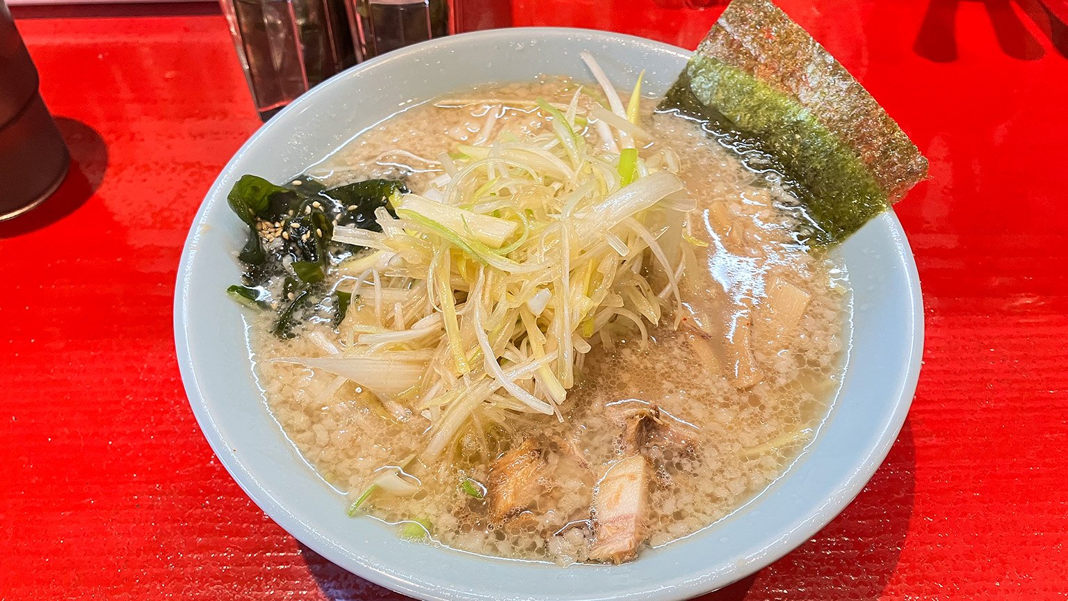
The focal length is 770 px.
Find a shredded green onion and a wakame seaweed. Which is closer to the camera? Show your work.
Shredded green onion: pixel (513, 272), depth ~ 20.0 cm
Wakame seaweed: pixel (301, 240), depth ~ 23.9 cm
Comparison: 20.0 < 23.9
Closer to the camera: shredded green onion
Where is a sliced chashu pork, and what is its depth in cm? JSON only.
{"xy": [621, 510], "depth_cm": 18.3}
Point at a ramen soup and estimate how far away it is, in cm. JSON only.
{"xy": [553, 326], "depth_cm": 20.1}
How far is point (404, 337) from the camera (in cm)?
20.5
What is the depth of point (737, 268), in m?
0.242
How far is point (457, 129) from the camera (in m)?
0.281
